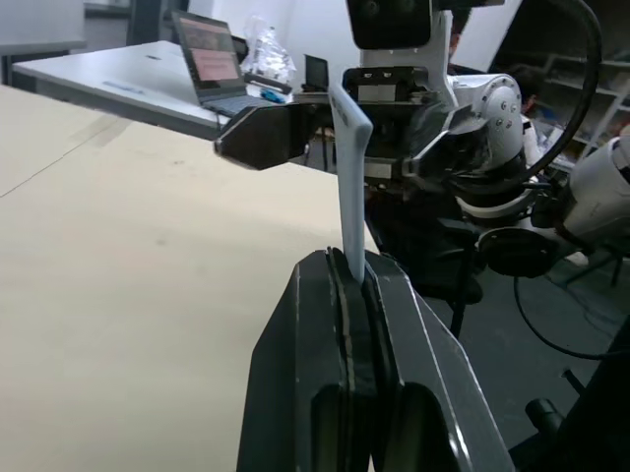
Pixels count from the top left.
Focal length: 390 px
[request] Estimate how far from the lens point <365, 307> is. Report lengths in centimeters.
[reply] 6.9 centimeters
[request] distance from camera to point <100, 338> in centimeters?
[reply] 24.9 centimeters
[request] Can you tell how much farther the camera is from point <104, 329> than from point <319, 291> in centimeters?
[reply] 18.5 centimeters
